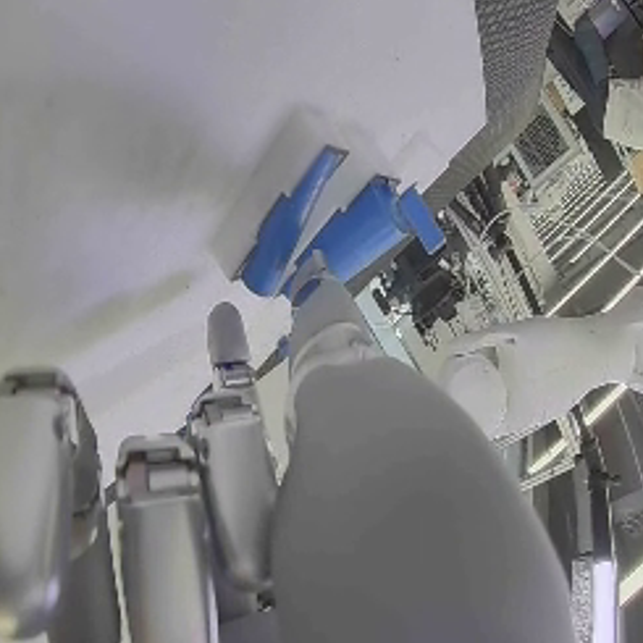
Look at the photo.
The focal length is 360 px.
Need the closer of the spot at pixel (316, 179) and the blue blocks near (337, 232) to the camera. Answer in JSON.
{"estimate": "spot at pixel (316, 179)"}
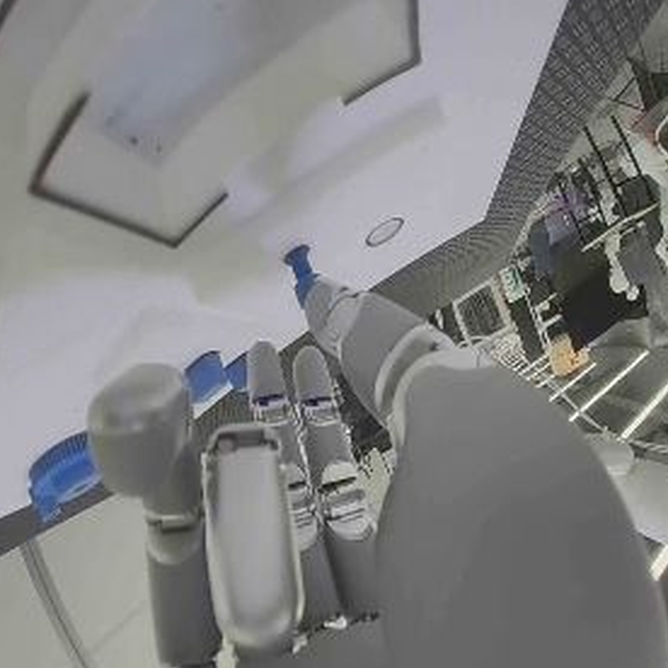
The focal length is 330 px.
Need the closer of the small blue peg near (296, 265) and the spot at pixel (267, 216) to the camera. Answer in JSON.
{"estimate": "spot at pixel (267, 216)"}
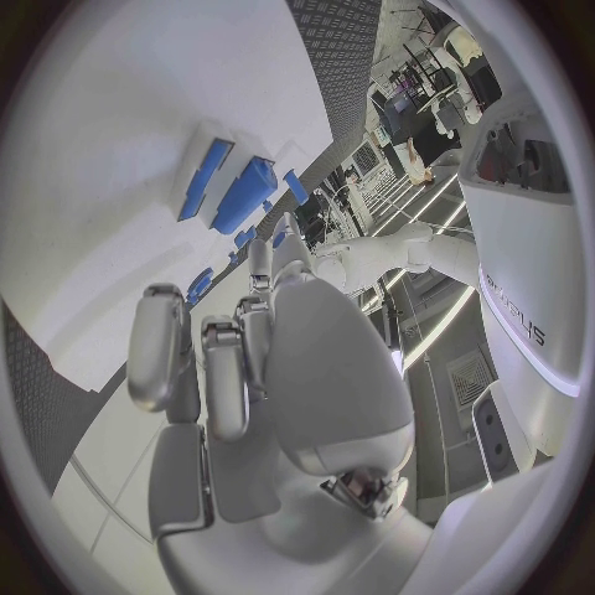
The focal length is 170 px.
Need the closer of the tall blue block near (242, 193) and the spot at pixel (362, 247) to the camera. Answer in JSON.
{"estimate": "tall blue block near (242, 193)"}
